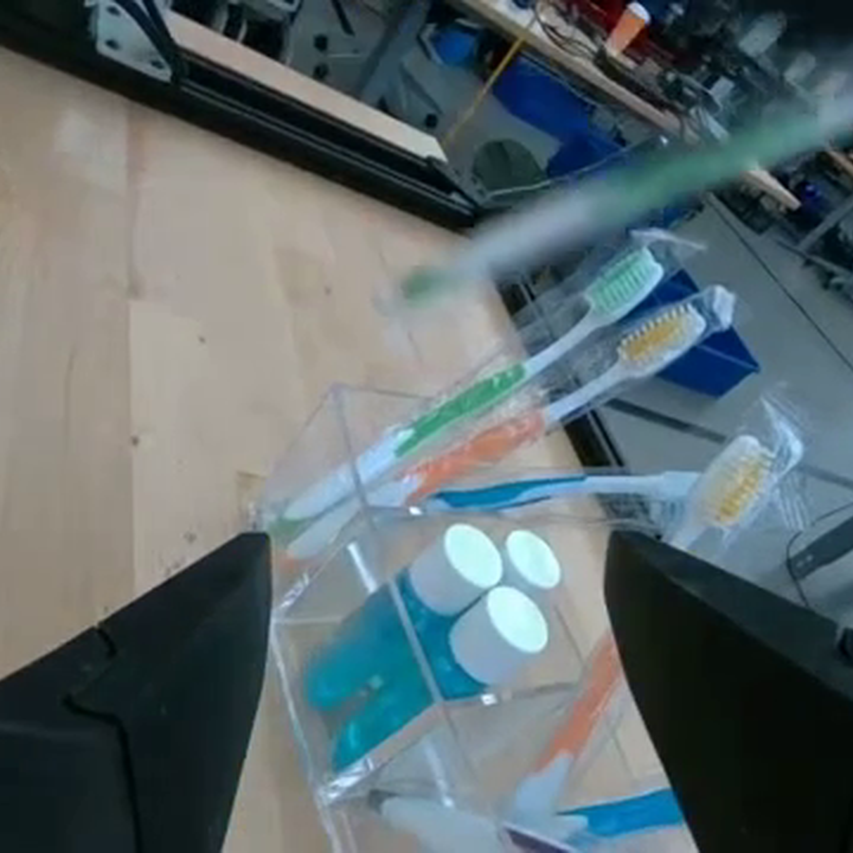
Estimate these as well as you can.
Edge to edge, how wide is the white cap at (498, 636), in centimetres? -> Approximately 2.9 cm.
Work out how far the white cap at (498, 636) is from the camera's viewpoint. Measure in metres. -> Approximately 0.225 m.
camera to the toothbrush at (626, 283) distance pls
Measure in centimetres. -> Approximately 26.7 cm.
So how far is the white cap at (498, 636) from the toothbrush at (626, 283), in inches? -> Approximately 5.2 in.
